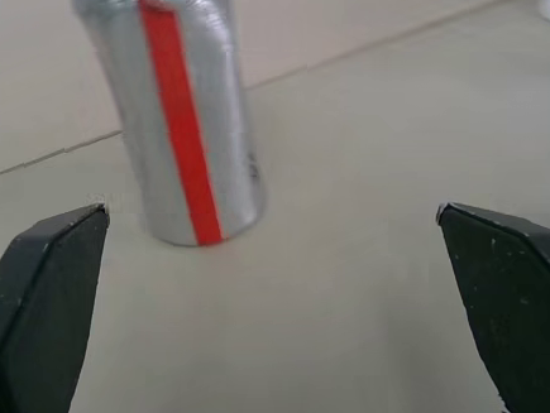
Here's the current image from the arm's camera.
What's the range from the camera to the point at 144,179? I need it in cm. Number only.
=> 18.2
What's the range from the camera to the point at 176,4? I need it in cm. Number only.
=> 14.6
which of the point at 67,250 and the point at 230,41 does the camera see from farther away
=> point at 230,41
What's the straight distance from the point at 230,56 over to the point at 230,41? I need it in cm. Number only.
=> 0.5
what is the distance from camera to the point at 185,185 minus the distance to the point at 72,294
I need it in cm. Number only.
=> 9.9
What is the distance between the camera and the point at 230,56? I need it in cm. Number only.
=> 16.7
